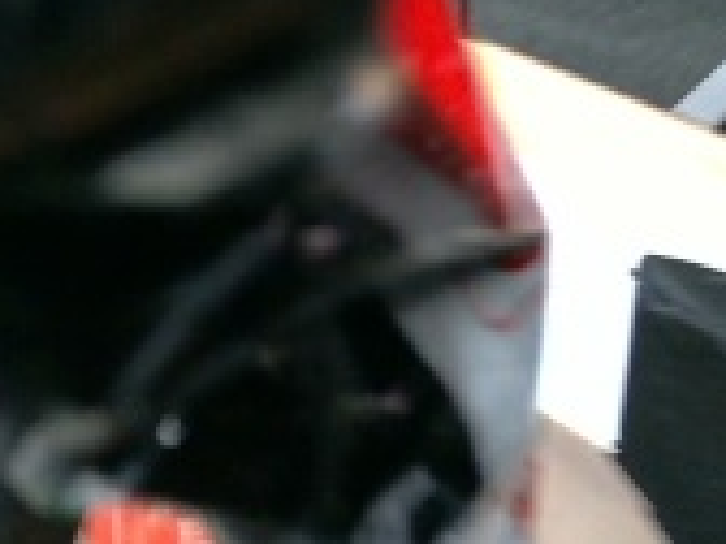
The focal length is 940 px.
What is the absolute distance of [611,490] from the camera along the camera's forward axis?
9.33 inches

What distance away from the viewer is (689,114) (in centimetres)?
139.8

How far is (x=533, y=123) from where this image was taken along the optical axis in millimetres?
359

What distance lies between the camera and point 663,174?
0.338 metres

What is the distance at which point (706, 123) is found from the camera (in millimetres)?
1380

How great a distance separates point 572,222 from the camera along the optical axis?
306 mm

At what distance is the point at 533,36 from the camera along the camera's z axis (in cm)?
157.7

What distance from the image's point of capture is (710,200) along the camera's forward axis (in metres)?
0.328

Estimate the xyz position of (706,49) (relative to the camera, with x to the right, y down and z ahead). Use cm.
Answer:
(54.5, -35.6, 154.5)

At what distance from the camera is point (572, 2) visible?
165.1 centimetres
